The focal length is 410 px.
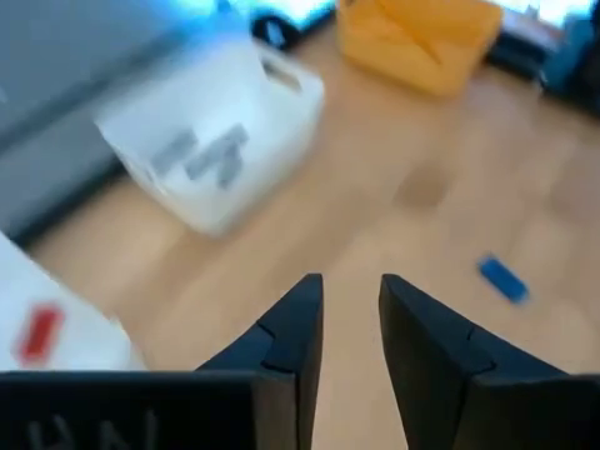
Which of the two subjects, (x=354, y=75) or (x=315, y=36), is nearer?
(x=354, y=75)

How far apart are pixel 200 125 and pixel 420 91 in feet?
0.963

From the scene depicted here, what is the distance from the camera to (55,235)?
1.335ft

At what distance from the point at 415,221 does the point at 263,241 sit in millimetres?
162

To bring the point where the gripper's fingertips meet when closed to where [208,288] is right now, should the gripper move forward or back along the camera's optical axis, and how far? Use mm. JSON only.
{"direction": "forward", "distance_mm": 272}

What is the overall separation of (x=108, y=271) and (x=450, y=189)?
36.8 cm

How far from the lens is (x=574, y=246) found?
41.4 centimetres

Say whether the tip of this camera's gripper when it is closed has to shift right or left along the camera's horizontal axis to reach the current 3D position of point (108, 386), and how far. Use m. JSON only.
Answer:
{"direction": "left", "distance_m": 0.030}

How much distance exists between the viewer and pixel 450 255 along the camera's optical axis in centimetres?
40.5

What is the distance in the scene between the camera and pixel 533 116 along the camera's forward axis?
52.2 centimetres

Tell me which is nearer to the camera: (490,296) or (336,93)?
(490,296)

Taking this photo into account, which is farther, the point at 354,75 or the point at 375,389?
the point at 354,75

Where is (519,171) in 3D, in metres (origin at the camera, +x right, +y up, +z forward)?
(0.260, 0.063, 0.469)

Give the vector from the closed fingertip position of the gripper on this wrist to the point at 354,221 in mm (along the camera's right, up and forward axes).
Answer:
(43, 23, 316)

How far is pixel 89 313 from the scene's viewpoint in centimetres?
35.1

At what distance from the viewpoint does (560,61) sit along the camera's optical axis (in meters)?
0.541

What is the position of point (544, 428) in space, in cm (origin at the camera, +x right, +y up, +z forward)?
(2.6, -2.2, 4.2)

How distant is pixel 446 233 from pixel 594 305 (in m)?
0.153

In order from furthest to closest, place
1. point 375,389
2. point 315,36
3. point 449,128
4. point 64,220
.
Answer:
point 315,36
point 449,128
point 64,220
point 375,389

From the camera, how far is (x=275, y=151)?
40.3cm

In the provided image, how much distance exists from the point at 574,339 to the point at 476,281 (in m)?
0.098

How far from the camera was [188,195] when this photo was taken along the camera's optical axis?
1.173 ft

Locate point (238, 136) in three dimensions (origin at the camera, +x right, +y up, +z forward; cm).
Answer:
(-7.3, 10.4, 48.3)

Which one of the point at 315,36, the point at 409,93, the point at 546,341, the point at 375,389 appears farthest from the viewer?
the point at 315,36

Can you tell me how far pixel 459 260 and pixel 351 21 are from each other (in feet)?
1.176

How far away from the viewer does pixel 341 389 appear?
1.093 ft

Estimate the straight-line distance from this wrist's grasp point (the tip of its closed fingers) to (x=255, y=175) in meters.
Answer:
0.304
